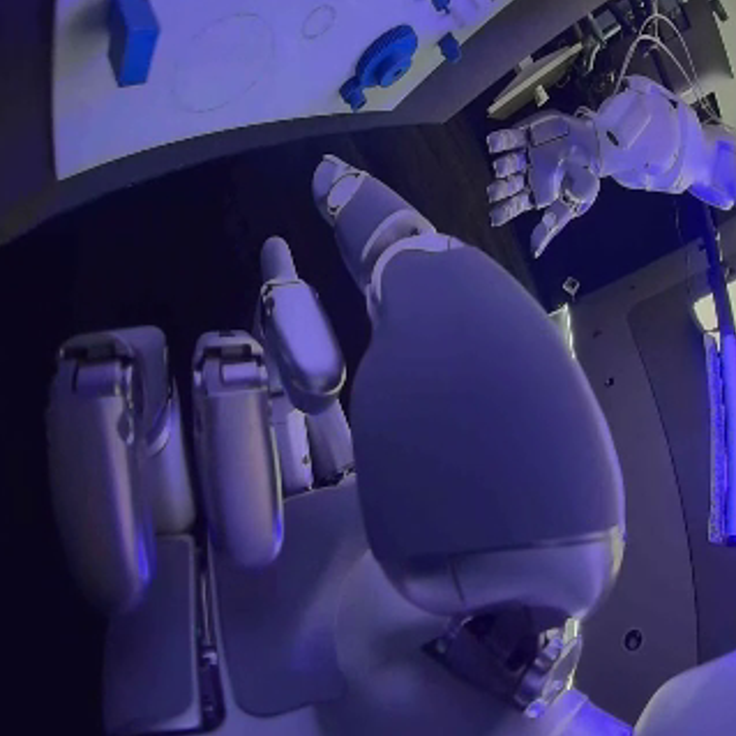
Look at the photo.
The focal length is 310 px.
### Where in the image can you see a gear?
(381, 58)

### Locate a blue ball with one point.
I don't see a blue ball.

